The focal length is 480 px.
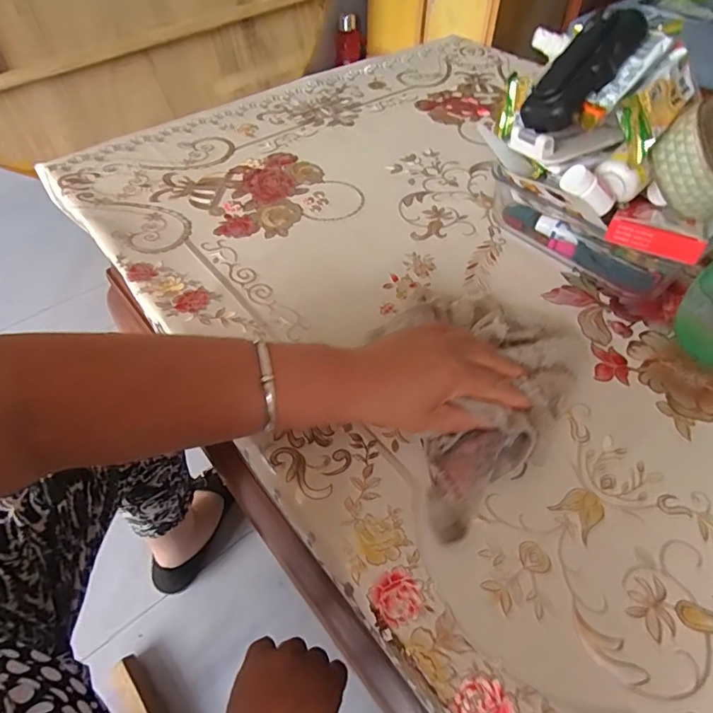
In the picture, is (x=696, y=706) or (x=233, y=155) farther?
(x=233, y=155)

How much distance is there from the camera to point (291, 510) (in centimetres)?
34.5

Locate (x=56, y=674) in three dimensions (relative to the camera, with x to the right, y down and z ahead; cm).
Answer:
(-21.9, 23.2, 35.2)

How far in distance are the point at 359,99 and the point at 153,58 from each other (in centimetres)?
87.7

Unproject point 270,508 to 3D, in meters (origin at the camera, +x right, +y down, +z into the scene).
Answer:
(-0.099, 0.176, 0.559)

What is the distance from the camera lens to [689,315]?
0.409 metres

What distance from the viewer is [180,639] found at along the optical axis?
0.736m

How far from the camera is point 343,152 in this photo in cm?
64.6

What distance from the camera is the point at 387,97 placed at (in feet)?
2.469

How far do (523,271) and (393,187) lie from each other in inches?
7.90

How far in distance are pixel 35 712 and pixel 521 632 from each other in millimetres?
298

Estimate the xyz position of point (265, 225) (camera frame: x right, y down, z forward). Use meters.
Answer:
(-0.103, -0.147, 0.545)

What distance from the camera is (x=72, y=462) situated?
290mm

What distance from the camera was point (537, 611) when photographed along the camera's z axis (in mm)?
296

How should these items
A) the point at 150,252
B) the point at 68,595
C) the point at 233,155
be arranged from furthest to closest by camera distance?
the point at 233,155 > the point at 150,252 > the point at 68,595

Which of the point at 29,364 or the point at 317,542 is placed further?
the point at 317,542

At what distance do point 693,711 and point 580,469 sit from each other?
0.145 meters

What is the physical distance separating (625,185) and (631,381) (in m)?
0.167

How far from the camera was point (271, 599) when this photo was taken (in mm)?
776

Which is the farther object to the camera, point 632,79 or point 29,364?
point 632,79

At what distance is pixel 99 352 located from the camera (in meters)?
0.292

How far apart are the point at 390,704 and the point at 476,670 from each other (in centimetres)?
25.1

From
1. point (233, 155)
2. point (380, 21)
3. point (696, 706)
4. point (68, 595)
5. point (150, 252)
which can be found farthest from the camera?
point (380, 21)
